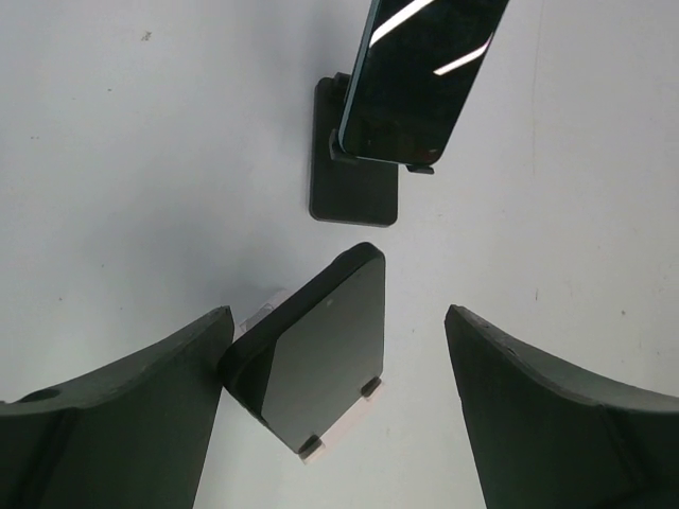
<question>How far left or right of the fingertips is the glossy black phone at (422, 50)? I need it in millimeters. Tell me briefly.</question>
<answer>Should be 46 mm right.</answer>
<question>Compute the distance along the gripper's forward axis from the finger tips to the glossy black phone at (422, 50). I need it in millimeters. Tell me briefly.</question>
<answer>149 mm forward.</answer>
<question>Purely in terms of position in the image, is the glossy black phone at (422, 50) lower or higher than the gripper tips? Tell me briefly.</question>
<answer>The glossy black phone at (422, 50) is higher in the image.</answer>
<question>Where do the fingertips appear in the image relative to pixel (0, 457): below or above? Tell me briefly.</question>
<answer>The fingertips appear above pixel (0, 457) in the image.</answer>
